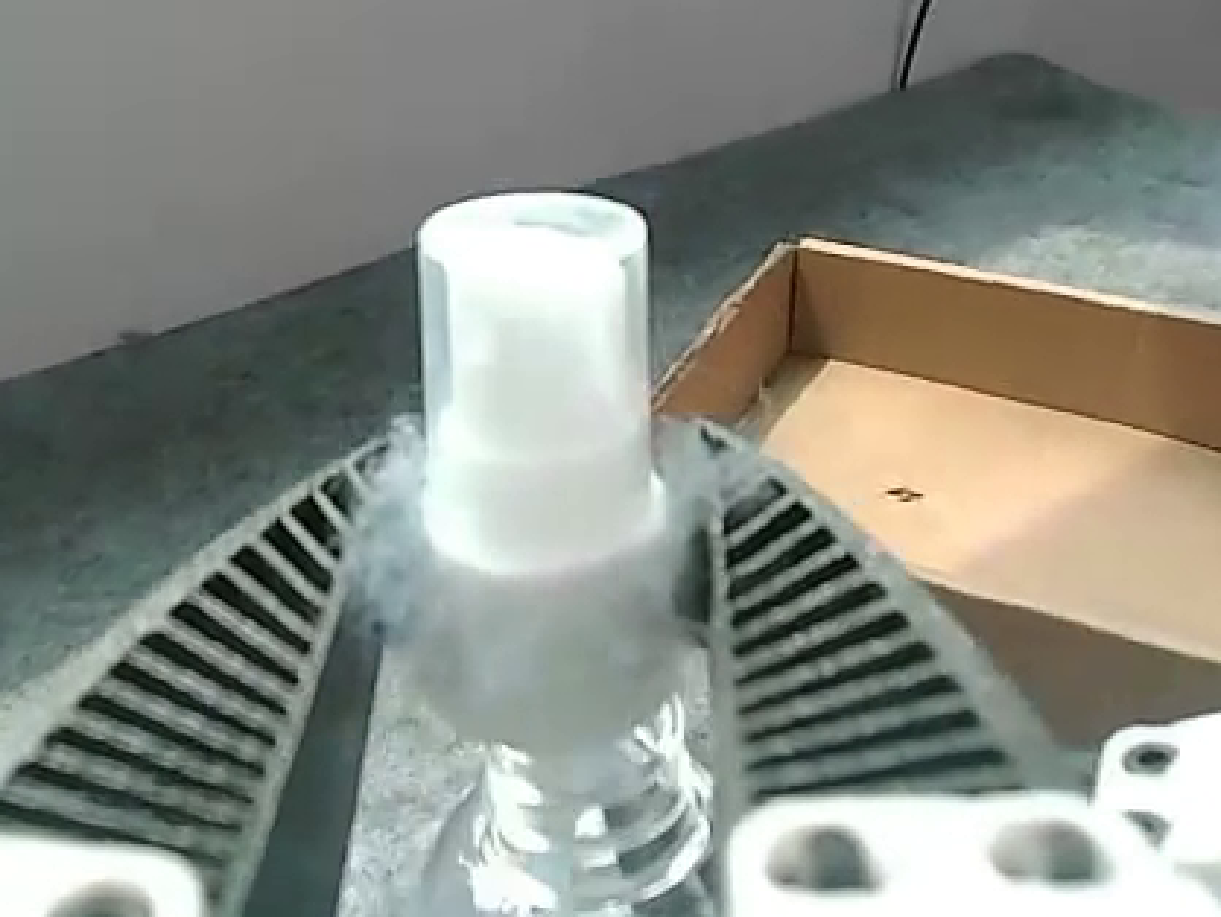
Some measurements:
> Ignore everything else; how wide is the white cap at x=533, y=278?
around 1.7cm
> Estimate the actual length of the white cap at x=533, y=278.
around 2.9cm
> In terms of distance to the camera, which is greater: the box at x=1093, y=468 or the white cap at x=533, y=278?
the box
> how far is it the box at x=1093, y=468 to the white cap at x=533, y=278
around 34.8cm
